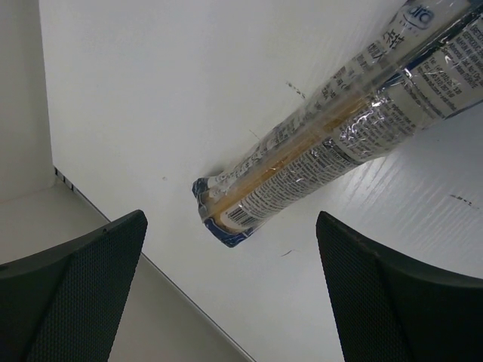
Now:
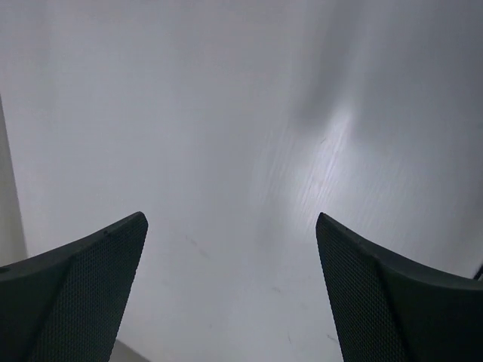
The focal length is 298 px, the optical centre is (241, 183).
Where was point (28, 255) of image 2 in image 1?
[49, 136]
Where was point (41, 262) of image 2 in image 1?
on the gripper
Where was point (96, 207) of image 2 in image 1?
[138, 49]
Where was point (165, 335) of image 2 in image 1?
[207, 263]
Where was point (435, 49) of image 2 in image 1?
out of view
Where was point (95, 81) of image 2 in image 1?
out of view
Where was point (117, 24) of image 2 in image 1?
out of view
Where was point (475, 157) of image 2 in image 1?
out of view
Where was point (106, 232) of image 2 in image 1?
on the gripper
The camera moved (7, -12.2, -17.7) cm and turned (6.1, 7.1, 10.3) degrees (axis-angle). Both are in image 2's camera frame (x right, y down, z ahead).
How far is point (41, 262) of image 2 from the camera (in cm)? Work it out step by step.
Same point in image 1: it moves with the camera, so can't triangulate
Depth ≈ 8.4 cm
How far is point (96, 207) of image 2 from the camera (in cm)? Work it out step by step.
Same point in image 1: (138, 49)
Lens distortion: small
Corrected for the turn = (138, 49) rotated by (-6.1, -7.1, -10.3) degrees = (79, 103)
Shift in y = 103 − 207 = -104 px
Pixels from centre = 103 − 183 = -80 px
Depth = (focal length × move down − pixels from centre × move ahead) / shift = (298 × (-12.2) − (-80) × (-17.7)) / (-104) = (-3635.6 − 1416) / (-104) = -5051.6 / (-104) = 48.6 cm
